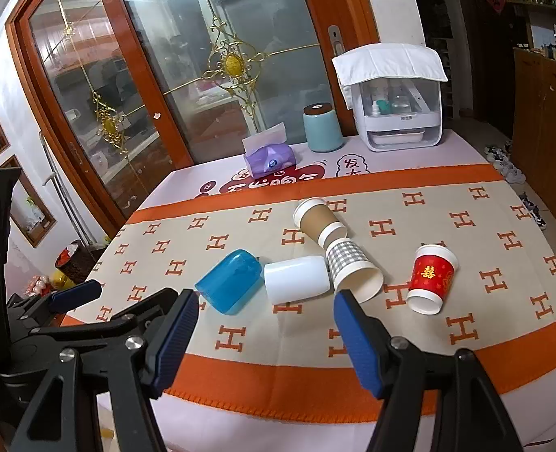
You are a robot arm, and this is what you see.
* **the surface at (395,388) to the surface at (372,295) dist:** 296 millimeters
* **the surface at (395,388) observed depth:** 60 millimeters
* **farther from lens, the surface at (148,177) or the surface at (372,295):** the surface at (148,177)
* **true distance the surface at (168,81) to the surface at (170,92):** 49 millimeters
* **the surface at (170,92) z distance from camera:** 778 millimeters
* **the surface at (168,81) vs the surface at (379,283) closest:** the surface at (379,283)
